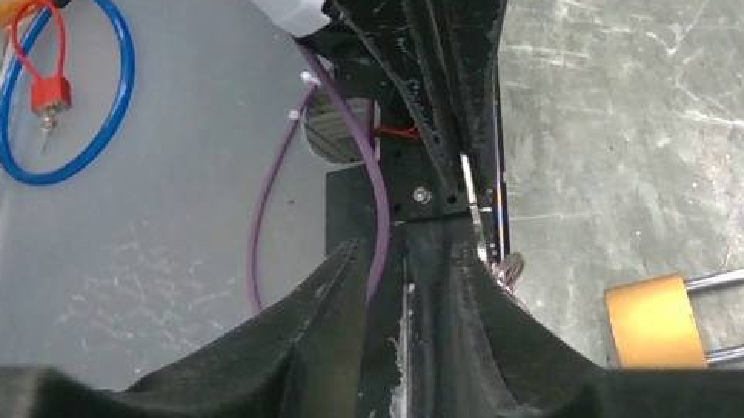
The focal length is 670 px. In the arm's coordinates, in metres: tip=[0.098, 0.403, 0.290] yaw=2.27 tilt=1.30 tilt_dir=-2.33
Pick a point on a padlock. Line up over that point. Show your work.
Padlock: pixel (652, 320)
Going straight down, the gripper lands at: (602, 386)
Gap right in the picture ≈ 0.033 m
Gap up in the picture ≈ 0.032 m
Picture right, in the arm's axes = (cos(yaw), sin(yaw)) = (cos(2.27), sin(2.27)) = (-0.644, 0.765)
Picture up, in the arm's axes = (-sin(yaw), cos(yaw)) = (-0.765, -0.644)
Move = gap right × picture right + gap up × picture up = 0.033 × (-0.644, 0.765) + 0.032 × (-0.765, -0.644) = (-0.046, 0.005) m
Target = tip + move = (0.098, 0.403) + (-0.046, 0.005) = (0.052, 0.408) m
Length of the move = √((-0.046)² + 0.005²) = 0.046 m
Lined up already (within 0.02 m)? 0.046 ≥ 0.02, so no
